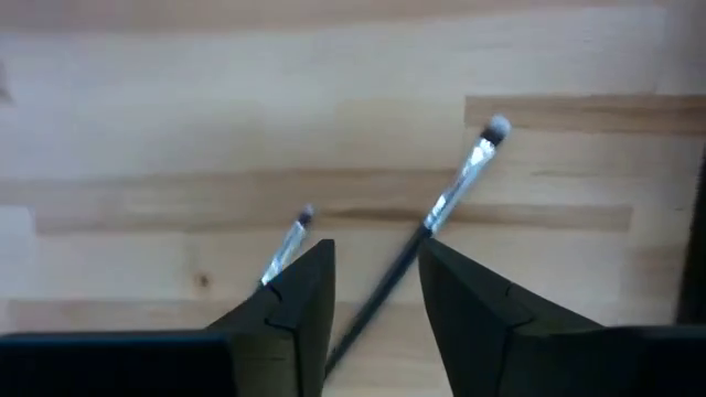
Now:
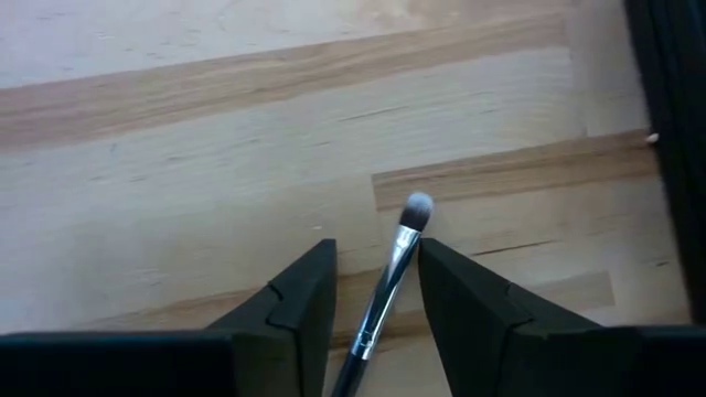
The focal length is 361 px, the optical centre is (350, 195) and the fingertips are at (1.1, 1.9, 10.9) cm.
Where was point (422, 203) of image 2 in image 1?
[501, 126]
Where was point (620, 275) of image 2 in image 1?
[642, 211]
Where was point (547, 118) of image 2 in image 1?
[629, 70]
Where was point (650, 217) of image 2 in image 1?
[683, 171]
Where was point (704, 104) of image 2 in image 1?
out of view
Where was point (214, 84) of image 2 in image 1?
out of view
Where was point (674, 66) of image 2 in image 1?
out of view
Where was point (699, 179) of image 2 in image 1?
out of view
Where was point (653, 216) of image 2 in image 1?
[687, 171]
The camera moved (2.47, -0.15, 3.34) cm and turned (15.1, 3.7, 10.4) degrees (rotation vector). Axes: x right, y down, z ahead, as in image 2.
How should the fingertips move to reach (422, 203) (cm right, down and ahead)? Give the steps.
In image 1: (501, 126)
Lens distortion: small
Corrected for the turn = (501, 126) rotated by (-15.1, -3.7, -10.4) degrees = (465, 199)
Shift in x = 465 - 422 = 43 px
Pixels from centre = 465 - 350 = 115 px
Depth = (focal length × move right - pixels from centre × move ahead) / shift = (361 × 2.47 - 115 × 3.34) / 43 = (891.67 - 384.1) / 43 = 507.57 / 43 = 11.8 cm
Right of the camera = (x - centre x) × depth / focal length = (422 - 350) × 11.8 / 361 = 2.4 cm
Down from the camera = (y - centre y) × depth / focal length = (203 - 195) × 11.8 / 361 = 0.3 cm
From the fingertips = (right, down, depth) - fingertips = (2.4, 0.3, 11.8) - (1.1, 1.9, 10.9) = (1.3, -1.6, 0.9) cm
Is that point where the fingertips would close? maybe
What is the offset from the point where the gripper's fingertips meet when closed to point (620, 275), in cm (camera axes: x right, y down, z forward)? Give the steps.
In image 1: (642, 211)
Lens distortion: small, but the shift is too small to rely on once the turn is undone
Depth by eye ≈ 11.7 cm
Right of the camera = (x - centre x) × depth / focal length = (620 - 350) × 11.7 / 361 = 8.8 cm
Down from the camera = (y - centre y) × depth / focal length = (275 - 195) × 11.7 / 361 = 2.6 cm
From the fingertips = (right, down, depth) - fingertips = (8.8, 2.6, 11.7) - (1.1, 1.9, 10.9) = (7.7, 0.7, 0.8) cm
Is that point where the fingertips would close? no
